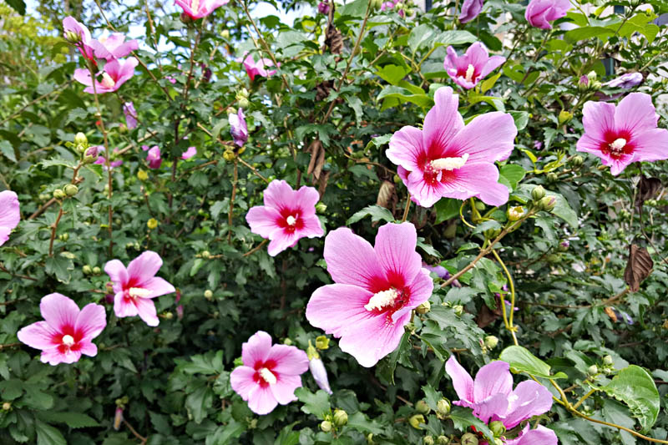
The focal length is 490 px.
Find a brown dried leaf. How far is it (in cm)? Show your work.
Pixel: (637, 267)
Edge pixels: (633, 291), (641, 247)
Apparent size = √((641 - 633)² + (291 - 247)²) = 45 px
True size ≈ 4.3 cm
Depth = focal length · true size / apparent size = 490 · 4.3 / 45 = 46.8 cm
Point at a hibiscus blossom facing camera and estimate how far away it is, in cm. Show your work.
Pixel: (370, 290)
Edge pixels: (348, 351), (393, 225)
Apparent size = √((393 - 348)² + (351 - 225)²) = 134 px
True size ≈ 9.0 cm
Depth = focal length · true size / apparent size = 490 · 9.0 / 134 = 32.9 cm
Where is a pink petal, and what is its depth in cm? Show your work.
Pixel: (486, 138)
Edge pixels: (451, 154), (516, 127)
Apparent size = √((516 - 451)² + (154 - 127)²) = 70 px
True size ≈ 5.0 cm
Depth = focal length · true size / apparent size = 490 · 5.0 / 70 = 35.0 cm
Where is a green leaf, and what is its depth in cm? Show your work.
Pixel: (527, 362)
Edge pixels: (501, 351), (564, 377)
Apparent size = √((564 - 501)² + (377 - 351)²) = 68 px
True size ≈ 5.0 cm
Depth = focal length · true size / apparent size = 490 · 5.0 / 68 = 36.0 cm
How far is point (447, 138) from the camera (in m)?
0.354
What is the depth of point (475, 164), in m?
0.351
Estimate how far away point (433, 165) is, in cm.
34.8
